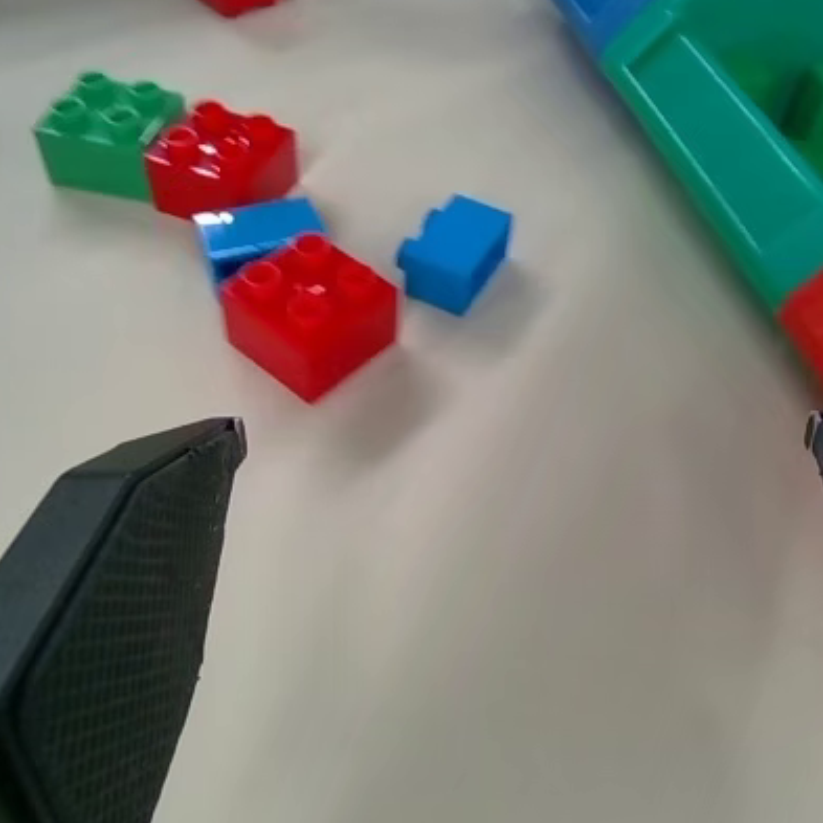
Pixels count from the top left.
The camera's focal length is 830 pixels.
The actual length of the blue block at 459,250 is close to 1.3 in.
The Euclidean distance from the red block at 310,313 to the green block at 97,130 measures 3.9 in.
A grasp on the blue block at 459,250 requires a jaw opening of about 0.9 in.
